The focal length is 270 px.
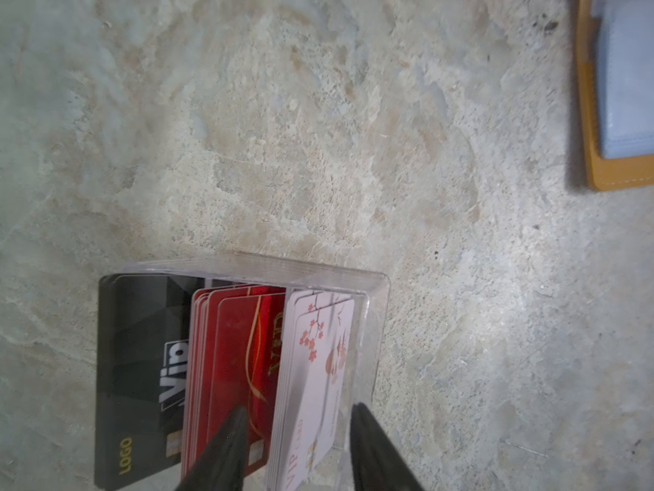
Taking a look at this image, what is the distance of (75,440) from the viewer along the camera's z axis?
0.175 meters

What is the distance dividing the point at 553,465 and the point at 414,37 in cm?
23.6

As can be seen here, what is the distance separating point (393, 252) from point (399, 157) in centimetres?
4.9

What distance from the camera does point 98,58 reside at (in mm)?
159

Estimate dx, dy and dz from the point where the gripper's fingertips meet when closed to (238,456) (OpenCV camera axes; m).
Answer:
(-0.014, 0.000, -0.017)

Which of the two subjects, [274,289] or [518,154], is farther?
[518,154]

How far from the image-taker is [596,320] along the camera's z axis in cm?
16.1

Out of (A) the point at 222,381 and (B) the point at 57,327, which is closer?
(A) the point at 222,381

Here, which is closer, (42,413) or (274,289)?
(274,289)

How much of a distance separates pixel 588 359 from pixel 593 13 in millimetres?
160

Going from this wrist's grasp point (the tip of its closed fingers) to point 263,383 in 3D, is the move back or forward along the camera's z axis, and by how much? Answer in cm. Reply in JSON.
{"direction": "forward", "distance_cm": 3.3}

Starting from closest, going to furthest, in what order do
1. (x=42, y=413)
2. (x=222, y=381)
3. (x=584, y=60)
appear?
(x=222, y=381) → (x=584, y=60) → (x=42, y=413)

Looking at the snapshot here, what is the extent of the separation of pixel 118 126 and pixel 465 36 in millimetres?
202

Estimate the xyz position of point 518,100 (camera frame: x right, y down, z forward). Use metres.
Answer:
(0.096, -0.068, 0.156)

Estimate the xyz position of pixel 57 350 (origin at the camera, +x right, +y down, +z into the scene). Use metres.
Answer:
(-0.193, 0.070, 0.171)

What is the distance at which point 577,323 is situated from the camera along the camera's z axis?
0.531 ft

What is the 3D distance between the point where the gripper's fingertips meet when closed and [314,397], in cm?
4.5

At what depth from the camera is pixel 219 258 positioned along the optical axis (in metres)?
0.153

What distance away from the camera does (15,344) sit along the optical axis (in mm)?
172

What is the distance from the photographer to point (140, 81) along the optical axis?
0.522 feet

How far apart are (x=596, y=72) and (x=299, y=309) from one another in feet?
0.573

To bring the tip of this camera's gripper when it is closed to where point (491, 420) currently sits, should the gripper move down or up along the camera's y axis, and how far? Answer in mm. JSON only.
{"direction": "down", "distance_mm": 40}

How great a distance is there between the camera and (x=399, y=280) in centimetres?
16.3

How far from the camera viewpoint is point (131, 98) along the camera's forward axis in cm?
16.0

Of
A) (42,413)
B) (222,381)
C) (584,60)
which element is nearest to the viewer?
(222,381)

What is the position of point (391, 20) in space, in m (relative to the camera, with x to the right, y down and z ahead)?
(0.032, -0.109, 0.155)

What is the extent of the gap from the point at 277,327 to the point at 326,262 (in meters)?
0.051
